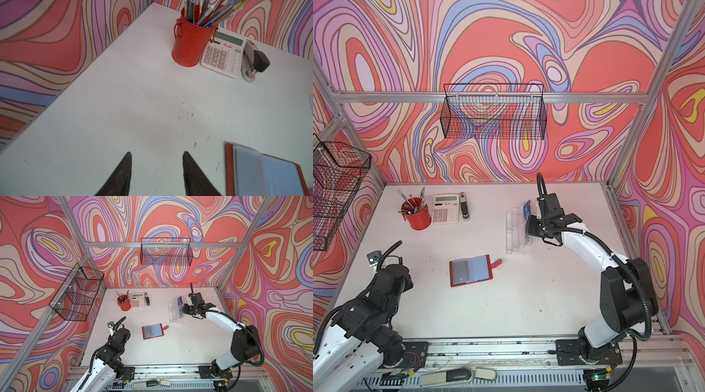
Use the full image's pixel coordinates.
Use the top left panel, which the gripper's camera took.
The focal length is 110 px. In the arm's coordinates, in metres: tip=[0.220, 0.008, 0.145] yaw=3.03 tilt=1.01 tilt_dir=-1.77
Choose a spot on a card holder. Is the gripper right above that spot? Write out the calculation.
Card holder: pixel (264, 172)
Going straight down, the gripper lands at: (147, 162)
Error right in the image ≈ 0.230 m
Error up in the image ≈ -0.018 m
Image right, in the arm's axes = (cos(yaw), sin(yaw)) = (cos(3.03), sin(3.03)) = (-0.994, 0.111)
Image up, in the arm's axes = (-sin(yaw), cos(yaw)) = (-0.111, -0.994)
Move = error right × image right + error up × image up = 0.230 × (-0.994, 0.111) + (-0.018) × (-0.111, -0.994) = (-0.227, 0.043) m
New position = tip + move = (0.220, 0.008) + (-0.227, 0.043) = (-0.007, 0.051) m
Length of the move = √((-0.227)² + 0.043²) = 0.231 m
Lined up (within 0.02 m)? 0.231 ≥ 0.02, so no
